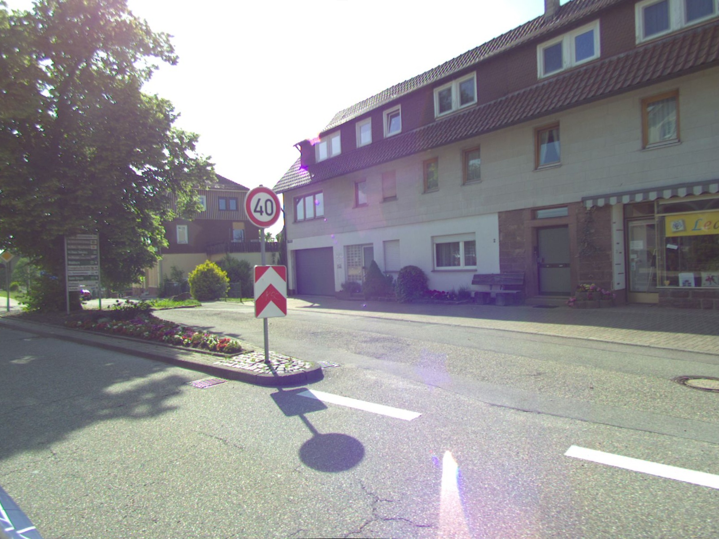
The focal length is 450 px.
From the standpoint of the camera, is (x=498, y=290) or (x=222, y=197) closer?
(x=498, y=290)

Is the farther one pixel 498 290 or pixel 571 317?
pixel 498 290

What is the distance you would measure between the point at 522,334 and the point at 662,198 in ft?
17.7

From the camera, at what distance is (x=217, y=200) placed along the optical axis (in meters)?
46.4

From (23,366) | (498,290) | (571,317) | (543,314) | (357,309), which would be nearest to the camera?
(23,366)

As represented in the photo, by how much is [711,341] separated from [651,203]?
5.61 m

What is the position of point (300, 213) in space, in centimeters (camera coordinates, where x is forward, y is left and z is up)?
(2469, 329, 303)

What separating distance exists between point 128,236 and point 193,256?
29414 mm

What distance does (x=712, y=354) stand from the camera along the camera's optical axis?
6.74 metres

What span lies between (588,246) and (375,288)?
8231 mm

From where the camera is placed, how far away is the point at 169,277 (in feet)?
142

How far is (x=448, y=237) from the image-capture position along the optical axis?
1630cm

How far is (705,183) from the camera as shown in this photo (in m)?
10.3

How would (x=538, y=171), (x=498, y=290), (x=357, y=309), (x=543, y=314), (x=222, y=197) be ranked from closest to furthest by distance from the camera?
(x=543, y=314) → (x=538, y=171) → (x=498, y=290) → (x=357, y=309) → (x=222, y=197)

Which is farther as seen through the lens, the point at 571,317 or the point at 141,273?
the point at 141,273

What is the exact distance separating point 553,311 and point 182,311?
16335 mm

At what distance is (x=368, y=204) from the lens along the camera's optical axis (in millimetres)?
19259

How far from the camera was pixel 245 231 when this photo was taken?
158 ft

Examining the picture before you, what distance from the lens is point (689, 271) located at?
42.7 feet

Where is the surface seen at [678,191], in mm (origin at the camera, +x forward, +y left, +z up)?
(10711, -7434, 1774)

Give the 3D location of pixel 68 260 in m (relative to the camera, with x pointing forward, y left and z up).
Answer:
(14.55, 9.67, 0.30)

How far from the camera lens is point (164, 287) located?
37.4 metres

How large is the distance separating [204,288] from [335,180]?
11.9 meters
